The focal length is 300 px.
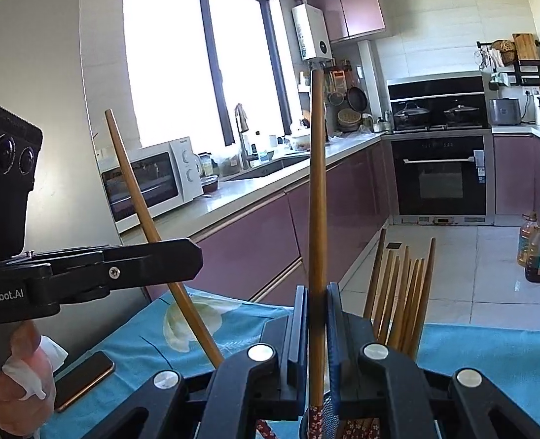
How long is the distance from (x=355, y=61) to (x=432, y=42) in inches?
30.86

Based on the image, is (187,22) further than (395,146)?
No

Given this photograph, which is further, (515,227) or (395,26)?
(395,26)

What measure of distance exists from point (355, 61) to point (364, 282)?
2108 mm

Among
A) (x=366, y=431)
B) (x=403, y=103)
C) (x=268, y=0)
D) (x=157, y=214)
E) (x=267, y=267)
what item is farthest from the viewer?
(x=403, y=103)

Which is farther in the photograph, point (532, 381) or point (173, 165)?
point (173, 165)

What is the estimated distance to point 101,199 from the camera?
587mm

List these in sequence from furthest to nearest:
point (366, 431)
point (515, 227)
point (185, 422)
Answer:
point (515, 227), point (366, 431), point (185, 422)

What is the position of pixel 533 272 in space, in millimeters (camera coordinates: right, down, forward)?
(1455, 303, 1197)

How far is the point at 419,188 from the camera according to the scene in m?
2.209

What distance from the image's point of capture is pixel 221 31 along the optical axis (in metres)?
1.846

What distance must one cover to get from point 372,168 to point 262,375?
2.319 metres

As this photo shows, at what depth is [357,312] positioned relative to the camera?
1.532 meters

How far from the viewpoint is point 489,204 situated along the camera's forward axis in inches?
73.89

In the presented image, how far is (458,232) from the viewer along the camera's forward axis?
199.2 cm

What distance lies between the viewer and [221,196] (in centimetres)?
115.3

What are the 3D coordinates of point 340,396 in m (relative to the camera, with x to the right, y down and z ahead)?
(0.016, 0.045, 0.065)

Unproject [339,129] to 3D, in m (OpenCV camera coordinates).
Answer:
(0.632, -0.845, 2.705)

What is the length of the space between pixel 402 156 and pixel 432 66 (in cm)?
97.4

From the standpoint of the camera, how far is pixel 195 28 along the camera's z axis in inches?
64.84

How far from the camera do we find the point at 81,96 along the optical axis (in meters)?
0.524

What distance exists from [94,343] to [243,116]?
1.295 metres

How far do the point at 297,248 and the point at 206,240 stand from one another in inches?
20.86
